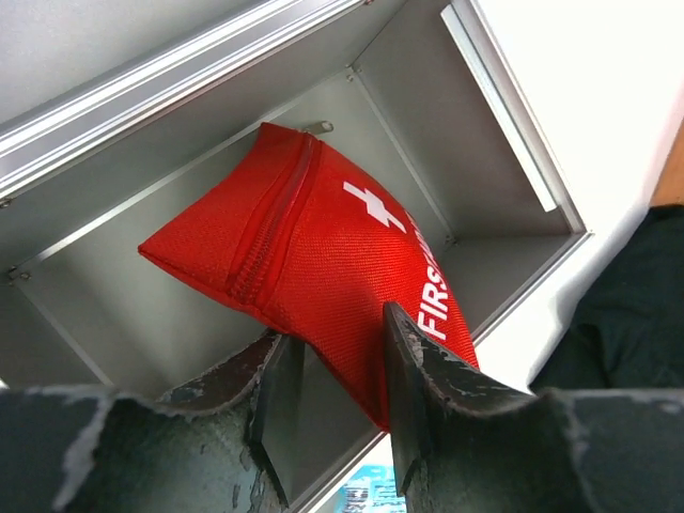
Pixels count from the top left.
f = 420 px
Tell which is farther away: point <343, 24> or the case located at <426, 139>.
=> case located at <426, 139>
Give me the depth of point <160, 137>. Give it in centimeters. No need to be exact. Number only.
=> 17
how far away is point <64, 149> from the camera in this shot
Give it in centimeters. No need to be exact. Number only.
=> 13
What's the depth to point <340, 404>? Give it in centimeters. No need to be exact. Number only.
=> 21
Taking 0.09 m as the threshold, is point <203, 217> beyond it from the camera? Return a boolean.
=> true
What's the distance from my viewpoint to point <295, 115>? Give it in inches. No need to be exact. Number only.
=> 11
